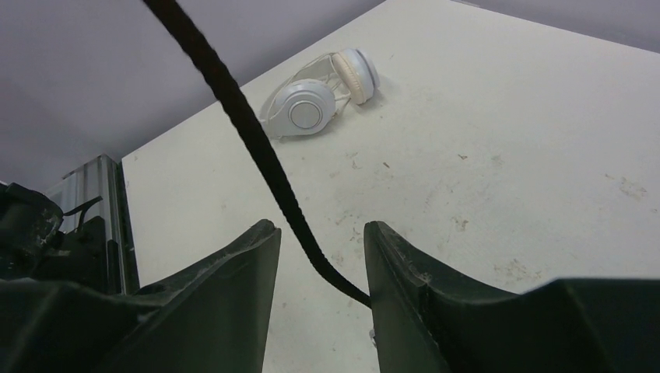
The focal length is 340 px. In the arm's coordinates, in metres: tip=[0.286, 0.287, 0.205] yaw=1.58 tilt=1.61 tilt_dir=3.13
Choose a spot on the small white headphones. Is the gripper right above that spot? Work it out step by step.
Small white headphones: pixel (299, 109)
Going straight down, the gripper lands at: (390, 357)
Gap right in the picture: about -0.078 m
Gap up in the picture: about 0.317 m
Picture right, in the arm's axes = (cos(yaw), sin(yaw)) = (cos(1.58), sin(1.58)) = (-0.009, 1.000)
Picture up, in the arm's axes = (-sin(yaw), cos(yaw)) = (-1.000, -0.009)
Move = gap right * picture right + gap up * picture up = -0.078 * (-0.009, 1.000) + 0.317 * (-1.000, -0.009) = (-0.316, -0.081) m
New position = tip + move = (0.286, 0.287) + (-0.316, -0.081) = (-0.030, 0.206) m
Length of the move = sqrt((-0.316)^2 + (-0.081)^2) = 0.326 m
Lined up (within 0.02 m)? 0.326 >= 0.02, so no
